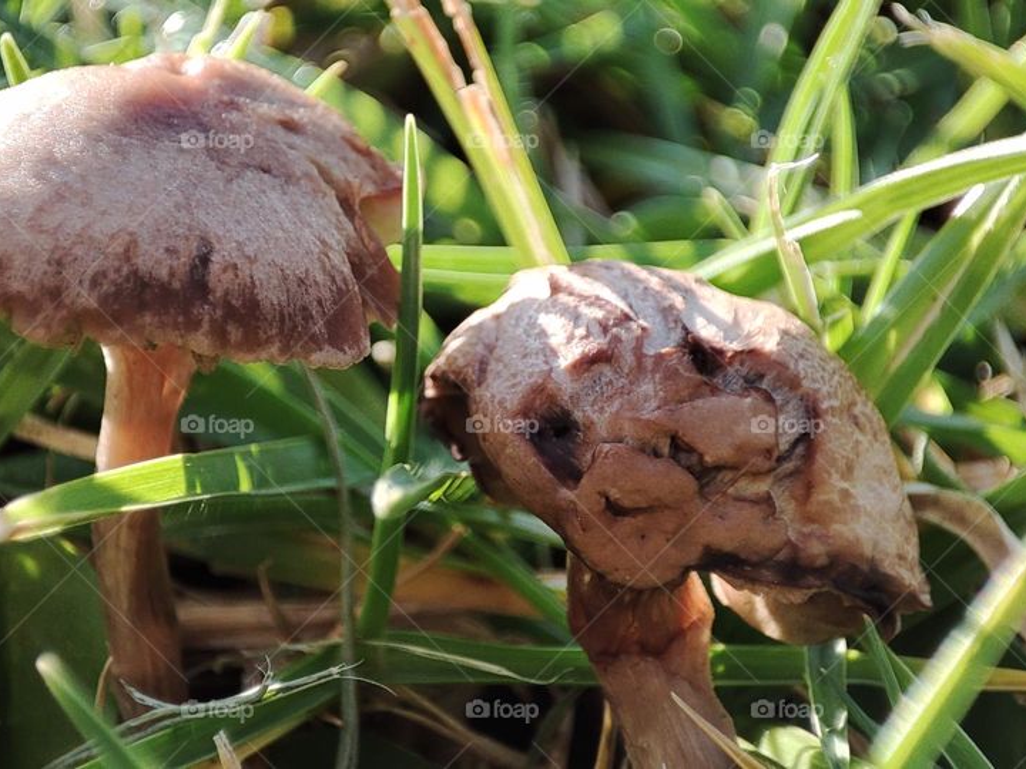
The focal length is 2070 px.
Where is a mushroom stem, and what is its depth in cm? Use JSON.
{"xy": [140, 533], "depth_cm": 12.6}
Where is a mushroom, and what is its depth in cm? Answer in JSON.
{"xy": [144, 254], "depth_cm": 11.1}
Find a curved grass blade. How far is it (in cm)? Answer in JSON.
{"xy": [399, 389], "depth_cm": 12.5}
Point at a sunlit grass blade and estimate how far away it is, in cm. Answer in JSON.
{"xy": [577, 665], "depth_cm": 12.8}
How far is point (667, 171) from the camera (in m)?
0.160
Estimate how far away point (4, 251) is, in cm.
11.0
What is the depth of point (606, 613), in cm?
11.8
